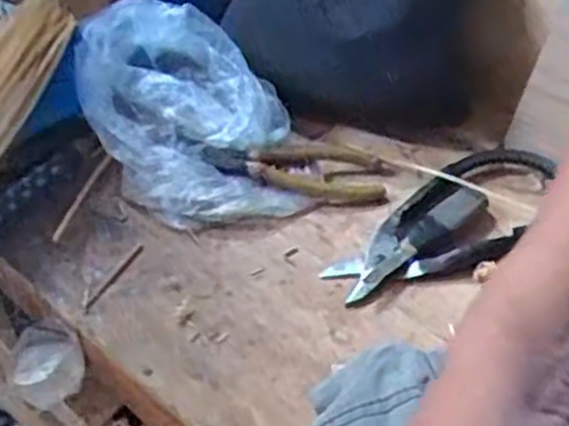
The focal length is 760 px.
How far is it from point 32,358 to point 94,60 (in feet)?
0.791

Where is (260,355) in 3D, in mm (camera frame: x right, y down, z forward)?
(-16, 97, 515)

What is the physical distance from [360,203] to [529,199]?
0.453 ft

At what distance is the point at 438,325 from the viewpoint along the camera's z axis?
1.787 feet

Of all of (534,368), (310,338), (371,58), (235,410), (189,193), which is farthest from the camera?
(371,58)

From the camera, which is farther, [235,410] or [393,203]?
[393,203]

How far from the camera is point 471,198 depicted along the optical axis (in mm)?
609

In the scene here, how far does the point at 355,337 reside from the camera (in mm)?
535

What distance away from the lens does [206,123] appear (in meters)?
0.623

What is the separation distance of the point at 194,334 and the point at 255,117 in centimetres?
18.7

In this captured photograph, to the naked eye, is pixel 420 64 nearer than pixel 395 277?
No

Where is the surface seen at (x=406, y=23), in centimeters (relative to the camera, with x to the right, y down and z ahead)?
(10.6, -16.5, 66.6)

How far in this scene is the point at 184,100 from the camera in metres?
0.627

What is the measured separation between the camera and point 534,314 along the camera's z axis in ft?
0.926

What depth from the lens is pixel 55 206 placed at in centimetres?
58.9

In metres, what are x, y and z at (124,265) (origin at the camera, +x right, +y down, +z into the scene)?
(-0.120, 0.040, 0.565)

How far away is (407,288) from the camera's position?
0.559 m

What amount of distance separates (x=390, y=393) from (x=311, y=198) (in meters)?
0.271

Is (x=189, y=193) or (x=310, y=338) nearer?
(x=310, y=338)

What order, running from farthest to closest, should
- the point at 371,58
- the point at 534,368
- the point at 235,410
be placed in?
1. the point at 371,58
2. the point at 235,410
3. the point at 534,368

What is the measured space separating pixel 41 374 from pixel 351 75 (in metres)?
0.368

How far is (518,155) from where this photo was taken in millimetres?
646

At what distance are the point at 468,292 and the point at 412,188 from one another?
0.109m
